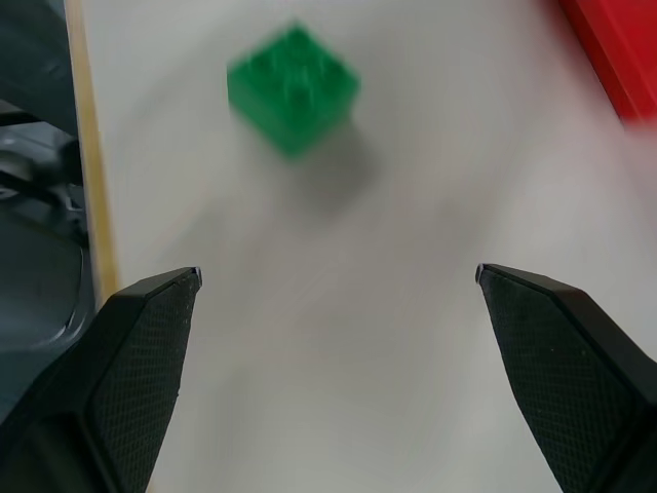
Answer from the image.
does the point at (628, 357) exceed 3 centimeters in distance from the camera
yes
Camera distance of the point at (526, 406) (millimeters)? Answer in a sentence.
In camera coordinates, the point at (526, 406) has a depth of 82 millimeters.
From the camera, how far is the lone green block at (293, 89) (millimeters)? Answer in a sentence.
The lone green block at (293, 89) lies at roughly 141 millimeters from the camera.
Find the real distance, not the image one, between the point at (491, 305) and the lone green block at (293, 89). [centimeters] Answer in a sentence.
The vector from the point at (491, 305) to the lone green block at (293, 89) has a length of 9.5 centimeters.
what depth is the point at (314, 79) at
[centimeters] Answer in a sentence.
The distance from the camera to the point at (314, 79) is 14.3 centimeters.
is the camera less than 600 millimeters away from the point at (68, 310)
yes
